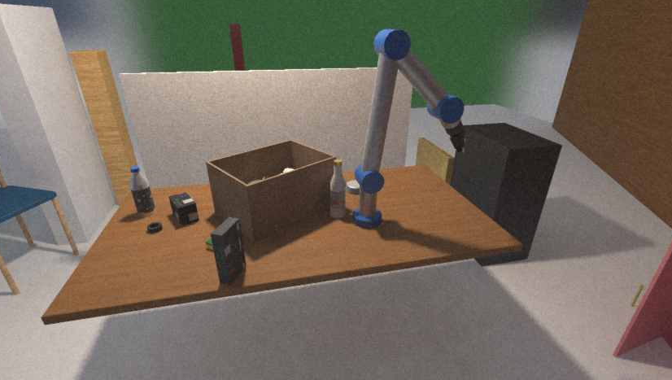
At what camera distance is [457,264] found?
220.4 centimetres

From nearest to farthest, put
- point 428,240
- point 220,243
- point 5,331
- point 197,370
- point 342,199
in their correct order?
point 220,243 < point 428,240 < point 342,199 < point 197,370 < point 5,331

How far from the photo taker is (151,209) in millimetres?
1366

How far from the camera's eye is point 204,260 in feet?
3.637

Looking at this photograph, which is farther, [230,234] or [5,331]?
[5,331]

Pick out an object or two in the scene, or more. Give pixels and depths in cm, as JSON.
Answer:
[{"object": "bottle", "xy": [338, 191], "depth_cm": 130.1}, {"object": "box", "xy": [184, 208], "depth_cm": 127.9}]

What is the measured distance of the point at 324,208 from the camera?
55.07 inches

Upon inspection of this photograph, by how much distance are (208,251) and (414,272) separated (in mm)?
1381

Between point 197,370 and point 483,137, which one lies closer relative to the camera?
point 197,370

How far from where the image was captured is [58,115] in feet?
7.347

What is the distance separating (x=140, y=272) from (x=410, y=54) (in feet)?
3.518

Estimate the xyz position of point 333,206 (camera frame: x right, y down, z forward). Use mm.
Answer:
(-10, 64, 1336)

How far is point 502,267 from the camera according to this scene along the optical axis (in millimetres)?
2174

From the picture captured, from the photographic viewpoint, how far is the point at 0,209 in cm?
191.6

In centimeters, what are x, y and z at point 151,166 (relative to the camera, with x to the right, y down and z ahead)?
(-97.4, -12.5, 181.0)

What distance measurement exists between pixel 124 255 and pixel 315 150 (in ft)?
2.564

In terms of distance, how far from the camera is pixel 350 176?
172.3 cm

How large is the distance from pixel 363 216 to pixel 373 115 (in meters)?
0.386
